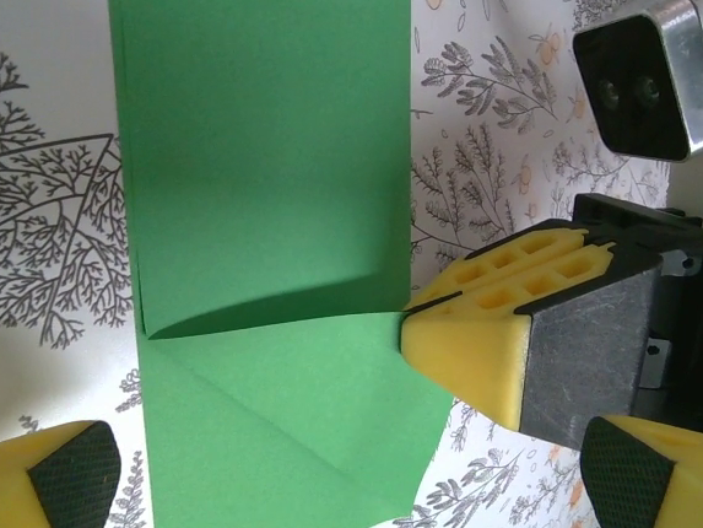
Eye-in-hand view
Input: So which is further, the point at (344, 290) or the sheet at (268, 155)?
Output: the point at (344, 290)
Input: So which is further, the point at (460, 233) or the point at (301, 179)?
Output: the point at (460, 233)
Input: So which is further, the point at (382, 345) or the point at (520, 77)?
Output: the point at (520, 77)
